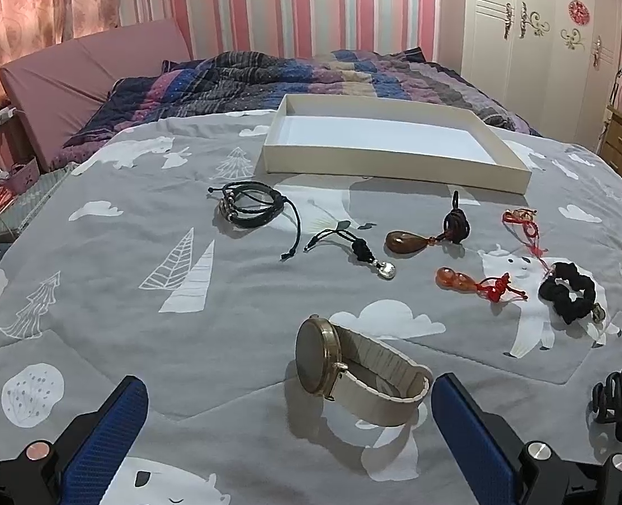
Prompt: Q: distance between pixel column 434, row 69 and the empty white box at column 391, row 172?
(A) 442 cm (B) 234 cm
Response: (B)

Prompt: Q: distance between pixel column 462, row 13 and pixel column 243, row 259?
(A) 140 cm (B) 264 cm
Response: (B)

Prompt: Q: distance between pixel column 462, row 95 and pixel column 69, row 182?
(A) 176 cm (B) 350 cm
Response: (A)

